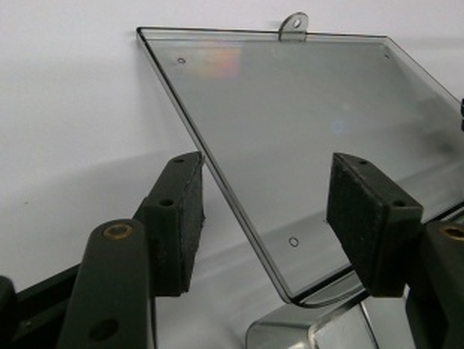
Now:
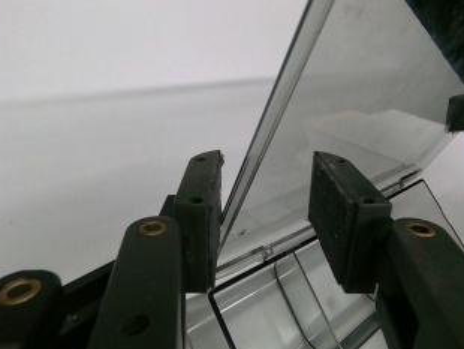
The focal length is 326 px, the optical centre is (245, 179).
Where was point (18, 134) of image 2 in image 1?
[39, 80]
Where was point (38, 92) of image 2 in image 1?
[66, 26]
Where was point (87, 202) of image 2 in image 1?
[126, 180]
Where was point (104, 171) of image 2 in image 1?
[148, 139]
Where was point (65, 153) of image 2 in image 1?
[99, 111]
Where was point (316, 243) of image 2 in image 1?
hidden
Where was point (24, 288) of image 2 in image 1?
on the gripper
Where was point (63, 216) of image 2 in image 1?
[95, 197]
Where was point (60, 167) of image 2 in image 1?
[92, 129]
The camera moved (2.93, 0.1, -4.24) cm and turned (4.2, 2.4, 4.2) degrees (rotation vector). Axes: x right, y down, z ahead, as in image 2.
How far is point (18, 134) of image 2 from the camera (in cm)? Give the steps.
Match in image 1: (39, 80)
Lens distortion: small
Corrected for the turn = (39, 80) rotated by (-4.2, -2.4, -4.2) degrees = (17, 119)
Parallax in y = 119 - 134 = -15 px
Pixels from centre = 119 - 179 = -60 px
Depth = (focal length * move down - pixels from centre * move ahead) / parallax = (326 * 0.1 - (-60) * (-4.24)) / (-15) = (32.6 - 254.4) / (-15) = -221.8 / (-15) = 14.8 cm
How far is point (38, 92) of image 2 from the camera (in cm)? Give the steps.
Match in image 1: (66, 26)
Lens distortion: small
Corrected for the turn = (66, 26) rotated by (-4.2, -2.4, -4.2) degrees = (44, 65)
Parallax in y = 65 - 92 = -27 px
Pixels from centre = 65 - 179 = -114 px
Depth = (focal length * move down - pixels from centre * move ahead) / parallax = (326 * 0.1 - (-114) * (-4.24)) / (-27) = (32.6 - 483.36) / (-27) = -450.76 / (-27) = 16.7 cm
